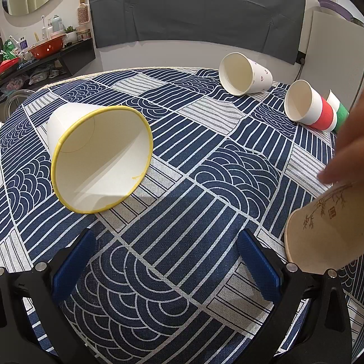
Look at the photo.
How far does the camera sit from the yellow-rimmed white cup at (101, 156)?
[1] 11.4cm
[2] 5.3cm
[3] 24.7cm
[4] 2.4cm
1
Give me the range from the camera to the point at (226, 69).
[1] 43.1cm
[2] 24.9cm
2
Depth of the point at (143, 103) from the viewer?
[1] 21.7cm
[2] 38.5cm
1
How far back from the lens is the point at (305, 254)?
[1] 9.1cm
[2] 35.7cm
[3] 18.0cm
1
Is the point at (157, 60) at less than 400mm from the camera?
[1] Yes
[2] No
2
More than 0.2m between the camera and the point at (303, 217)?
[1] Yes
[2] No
2
